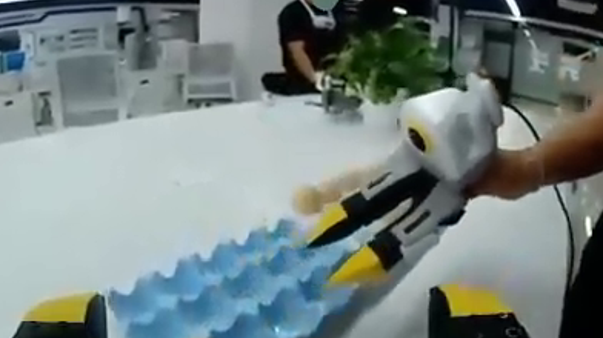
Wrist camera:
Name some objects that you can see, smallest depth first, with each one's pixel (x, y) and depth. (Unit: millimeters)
- brown egg: [306, 200]; 420 mm
- green potted plant: [393, 65]; 871 mm
- white chair: [89, 82]; 1844 mm
- white cabinet: [156, 91]; 2638 mm
- white chair: [209, 76]; 3116 mm

